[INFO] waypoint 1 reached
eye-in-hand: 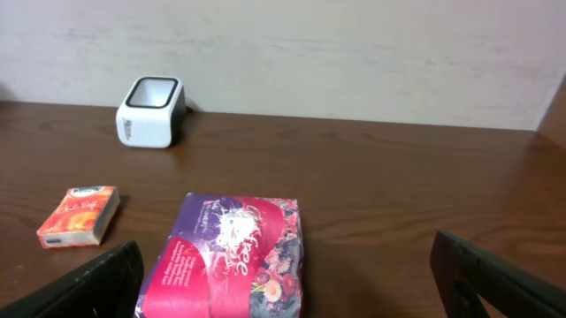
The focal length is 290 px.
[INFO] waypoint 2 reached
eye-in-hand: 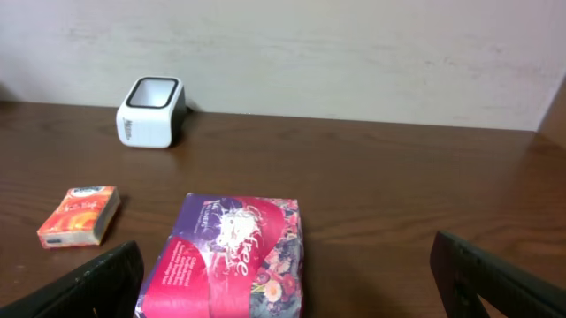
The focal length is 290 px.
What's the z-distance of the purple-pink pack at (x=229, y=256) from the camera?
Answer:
About 22.5 cm
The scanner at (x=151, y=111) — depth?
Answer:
About 43.8 cm
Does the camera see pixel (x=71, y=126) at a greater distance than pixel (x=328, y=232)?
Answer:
Yes
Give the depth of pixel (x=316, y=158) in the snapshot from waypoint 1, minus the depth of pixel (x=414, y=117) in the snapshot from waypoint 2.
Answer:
-12.3 cm
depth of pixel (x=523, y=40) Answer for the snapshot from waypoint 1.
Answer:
About 51.0 cm
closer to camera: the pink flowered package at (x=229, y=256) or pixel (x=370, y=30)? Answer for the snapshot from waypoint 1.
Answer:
The pink flowered package at (x=229, y=256)
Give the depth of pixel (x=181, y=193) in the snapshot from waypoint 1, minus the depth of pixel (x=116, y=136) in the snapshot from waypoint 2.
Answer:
-11.8 cm
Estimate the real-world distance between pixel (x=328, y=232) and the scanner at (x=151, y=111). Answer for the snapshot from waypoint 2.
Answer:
About 31.6 cm
